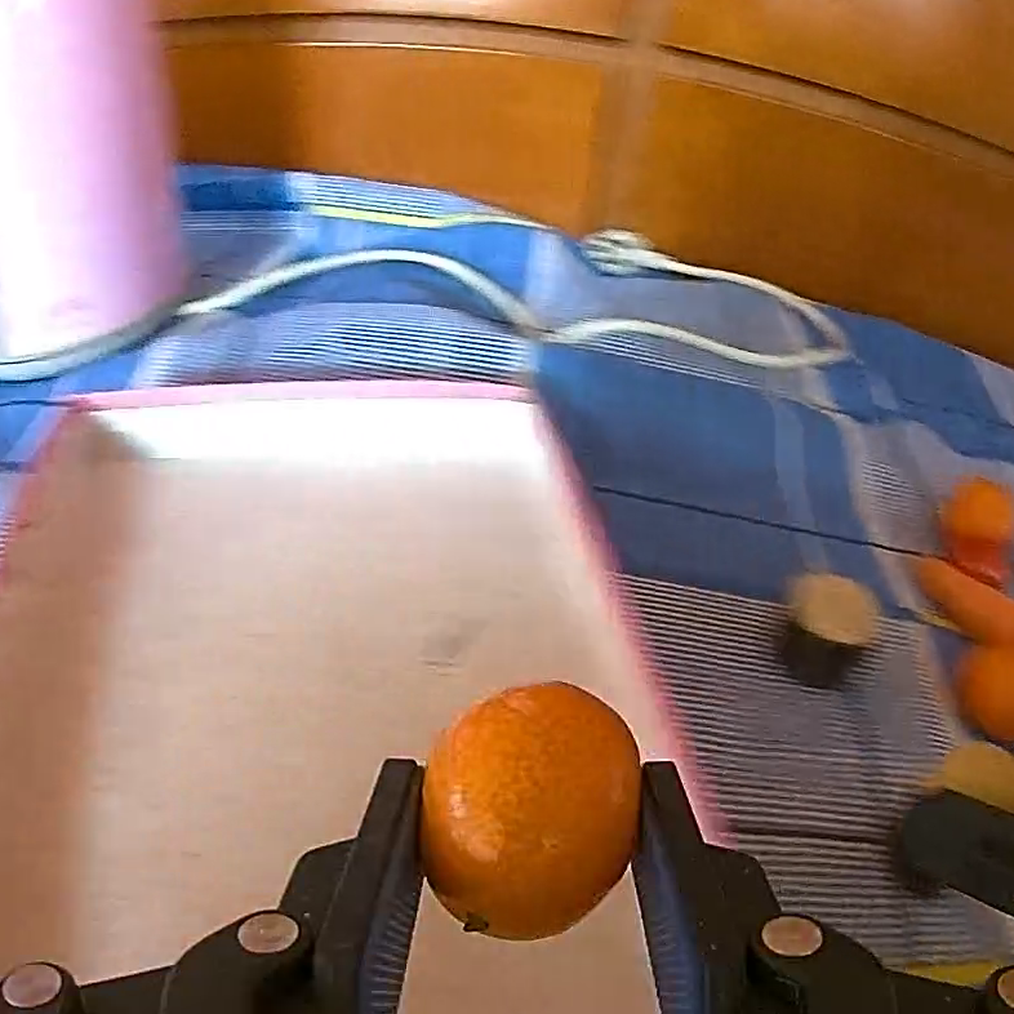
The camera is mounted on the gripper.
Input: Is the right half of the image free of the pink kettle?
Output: yes
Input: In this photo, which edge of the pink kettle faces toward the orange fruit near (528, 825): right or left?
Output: right
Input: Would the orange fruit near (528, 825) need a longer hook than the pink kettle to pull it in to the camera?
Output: no
